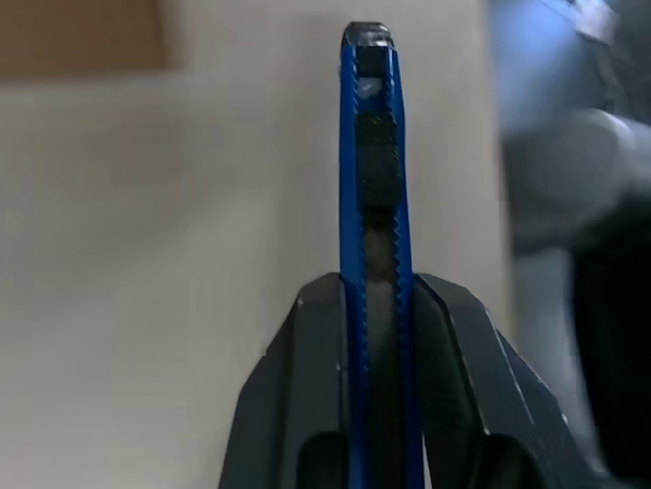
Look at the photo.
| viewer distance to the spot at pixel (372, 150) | 10 centimetres. |
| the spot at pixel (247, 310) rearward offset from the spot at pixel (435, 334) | 5 centimetres. |
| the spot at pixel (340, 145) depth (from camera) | 11 centimetres. |
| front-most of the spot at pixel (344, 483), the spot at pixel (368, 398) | The spot at pixel (344, 483). |
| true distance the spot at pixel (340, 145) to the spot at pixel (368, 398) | 6 centimetres. |
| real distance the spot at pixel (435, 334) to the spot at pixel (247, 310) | 6 centimetres. |
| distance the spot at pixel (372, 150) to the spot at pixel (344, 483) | 7 centimetres. |
